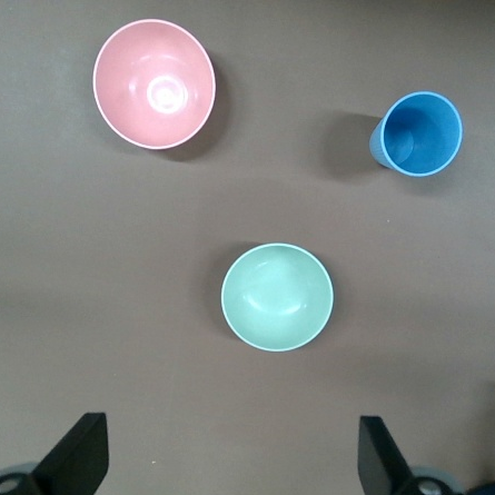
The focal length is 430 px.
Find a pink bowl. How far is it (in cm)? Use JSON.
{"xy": [155, 78], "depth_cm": 51.1}
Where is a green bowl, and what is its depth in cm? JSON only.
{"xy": [276, 294], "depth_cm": 57.4}
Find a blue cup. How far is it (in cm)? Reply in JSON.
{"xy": [416, 139], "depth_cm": 52.7}
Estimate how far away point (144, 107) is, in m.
0.517
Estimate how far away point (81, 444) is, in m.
0.128
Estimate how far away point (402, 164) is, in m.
0.537
